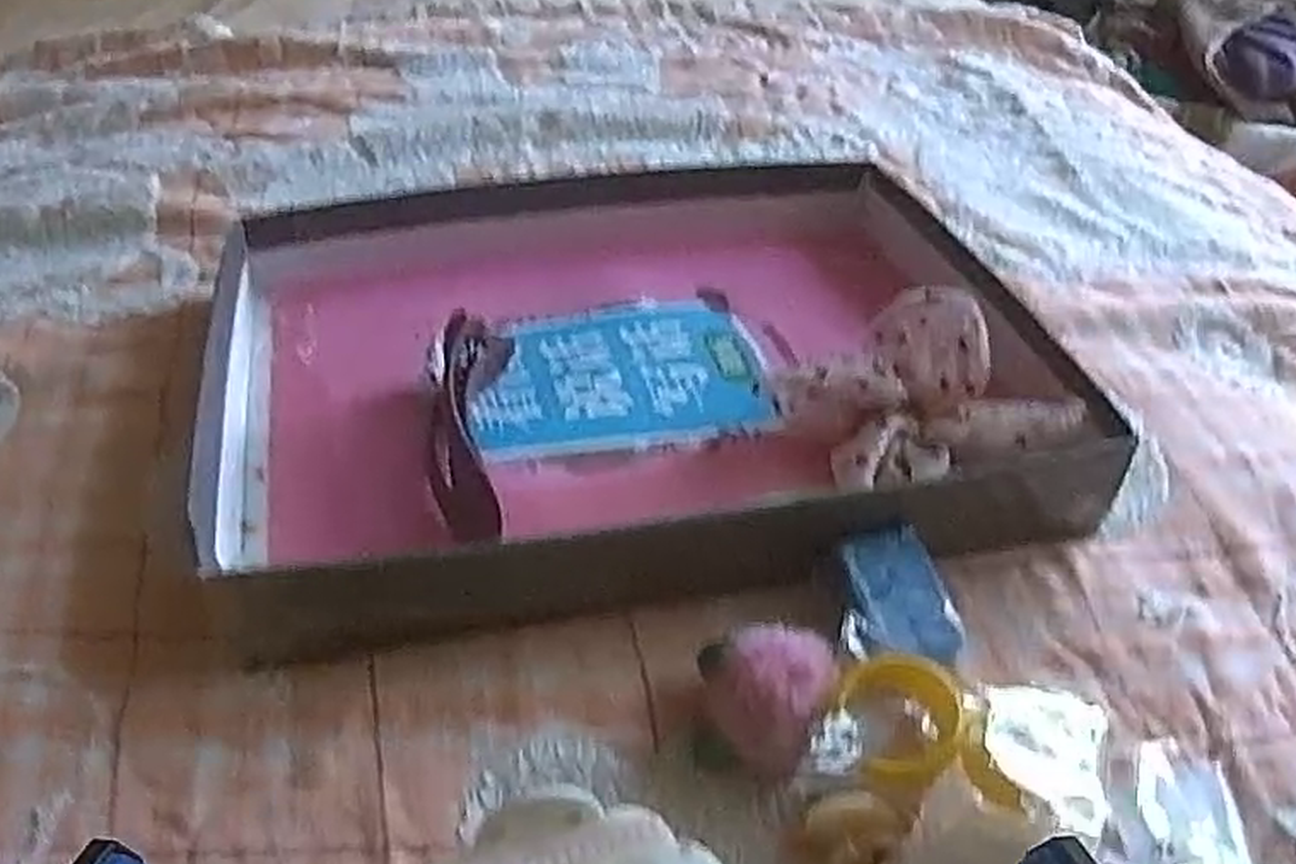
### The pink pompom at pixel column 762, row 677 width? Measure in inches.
1.4 in

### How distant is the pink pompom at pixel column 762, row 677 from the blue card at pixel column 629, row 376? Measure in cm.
16.1 cm

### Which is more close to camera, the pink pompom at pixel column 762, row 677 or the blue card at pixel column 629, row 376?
the pink pompom

